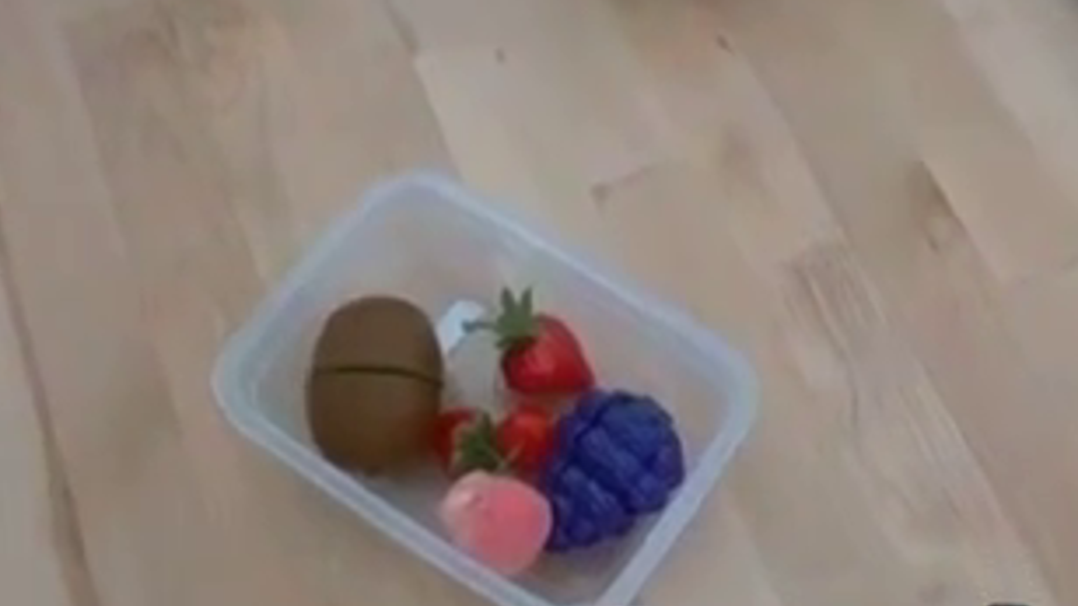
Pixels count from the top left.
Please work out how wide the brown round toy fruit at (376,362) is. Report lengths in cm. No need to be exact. 5 centimeters
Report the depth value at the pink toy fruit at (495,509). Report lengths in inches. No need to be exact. 15 inches
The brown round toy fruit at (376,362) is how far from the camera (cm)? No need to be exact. 40 centimeters
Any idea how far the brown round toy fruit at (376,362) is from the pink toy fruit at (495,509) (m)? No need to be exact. 0.07 meters
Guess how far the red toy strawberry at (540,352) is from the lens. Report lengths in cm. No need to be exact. 43 centimeters
